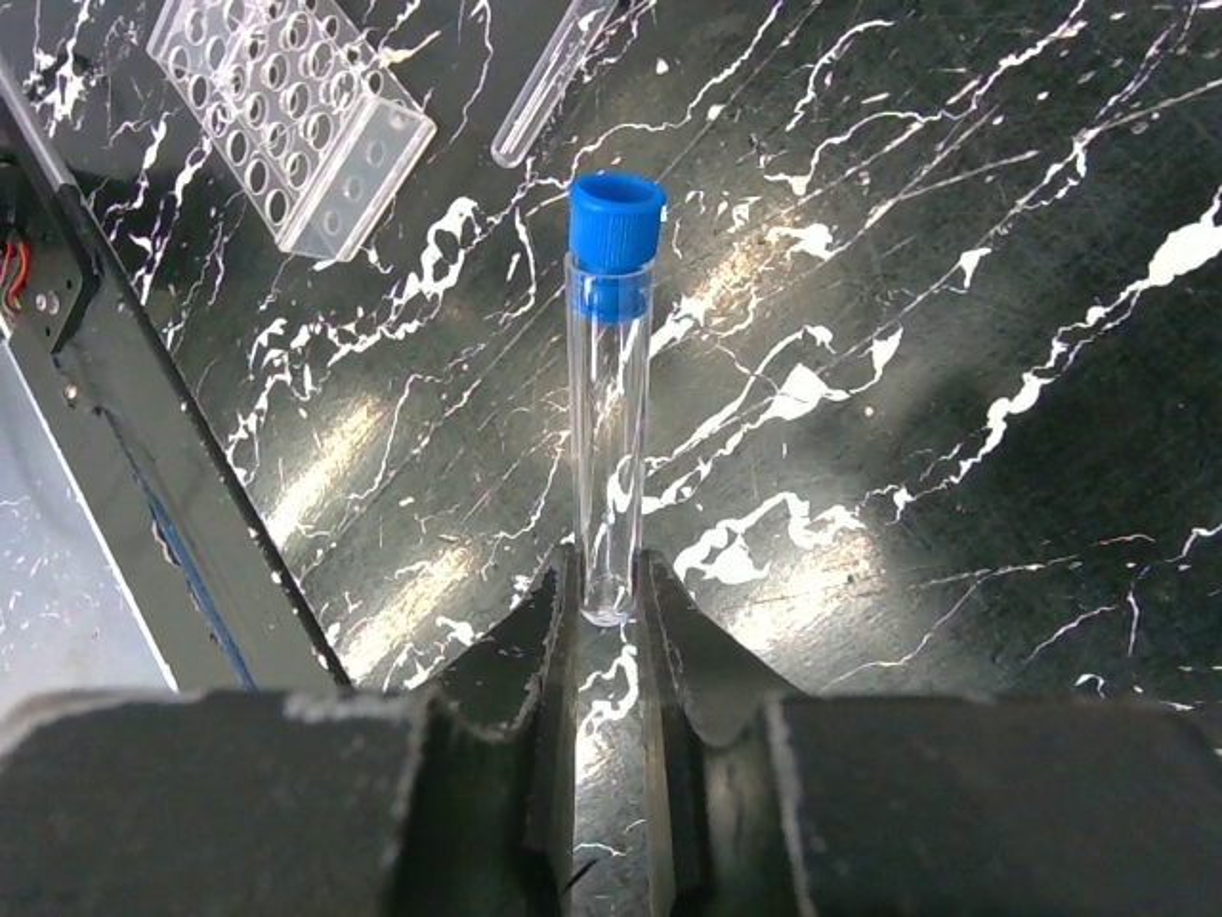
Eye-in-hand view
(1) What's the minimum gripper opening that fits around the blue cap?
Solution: 1.2 cm
